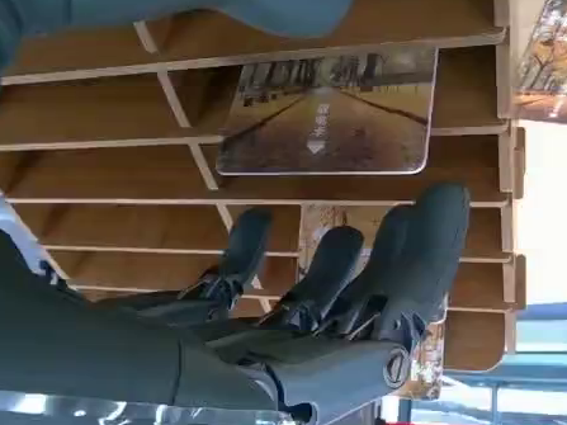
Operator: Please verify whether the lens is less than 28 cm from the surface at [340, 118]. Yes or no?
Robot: yes
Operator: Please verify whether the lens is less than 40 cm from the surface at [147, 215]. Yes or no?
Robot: yes
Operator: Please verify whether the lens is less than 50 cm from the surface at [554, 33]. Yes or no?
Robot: yes
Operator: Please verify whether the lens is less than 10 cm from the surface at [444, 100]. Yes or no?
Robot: no
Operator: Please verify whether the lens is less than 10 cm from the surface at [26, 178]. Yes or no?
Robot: no
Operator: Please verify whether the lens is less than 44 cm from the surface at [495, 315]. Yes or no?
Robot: yes
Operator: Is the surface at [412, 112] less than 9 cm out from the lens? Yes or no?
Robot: no
